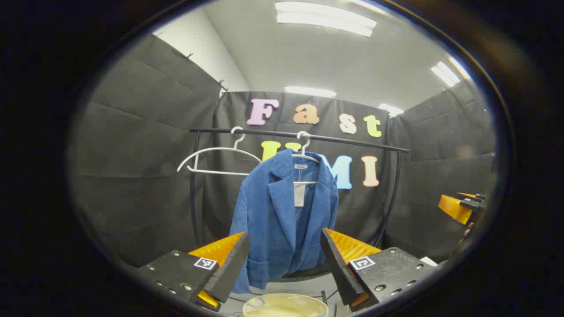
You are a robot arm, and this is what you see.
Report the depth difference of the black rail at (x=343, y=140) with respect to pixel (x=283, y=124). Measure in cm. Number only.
-82.8
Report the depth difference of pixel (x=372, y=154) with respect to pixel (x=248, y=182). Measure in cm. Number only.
82.4
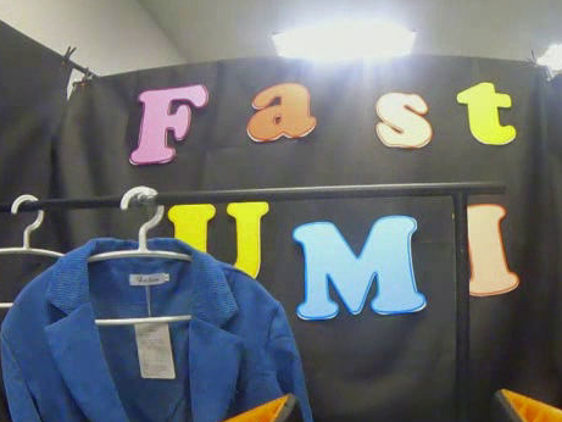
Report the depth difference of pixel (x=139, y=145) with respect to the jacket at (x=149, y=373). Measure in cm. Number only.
87.8
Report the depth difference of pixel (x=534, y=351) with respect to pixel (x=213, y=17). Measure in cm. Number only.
-194.4
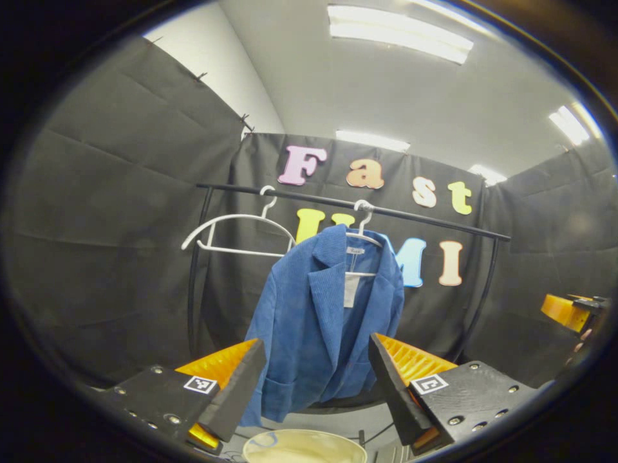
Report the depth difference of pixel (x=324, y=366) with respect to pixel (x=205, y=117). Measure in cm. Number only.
-57.9
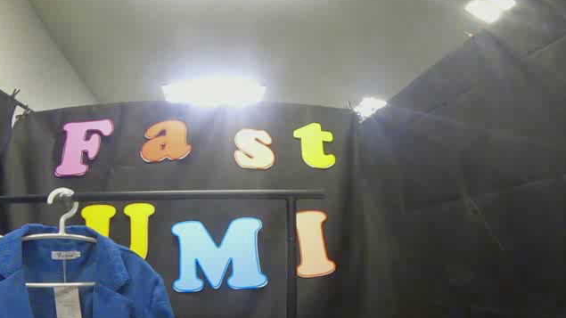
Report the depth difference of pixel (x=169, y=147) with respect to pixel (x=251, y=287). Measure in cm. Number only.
26.6
